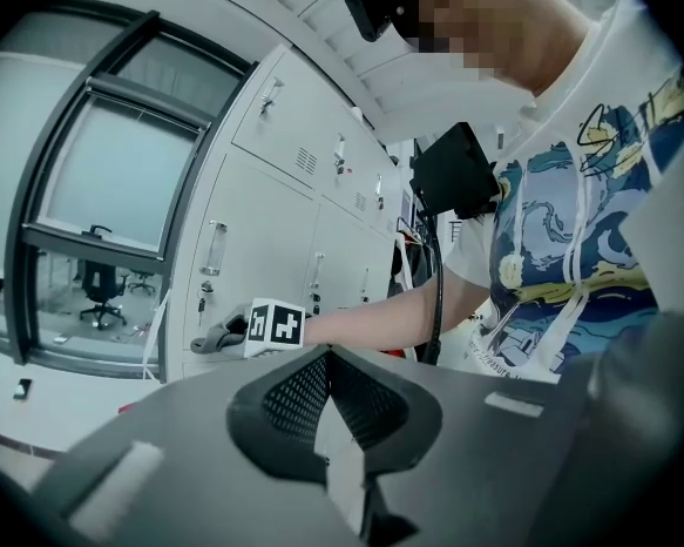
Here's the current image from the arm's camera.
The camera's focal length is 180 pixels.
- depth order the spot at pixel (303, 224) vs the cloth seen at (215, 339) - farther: The spot at pixel (303, 224).
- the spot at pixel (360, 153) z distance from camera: 61.3 cm.
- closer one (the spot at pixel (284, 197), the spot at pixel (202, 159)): The spot at pixel (202, 159).
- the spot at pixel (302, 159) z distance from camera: 42.3 cm.
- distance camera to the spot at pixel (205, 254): 28.9 cm.
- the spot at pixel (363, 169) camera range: 63.4 cm.
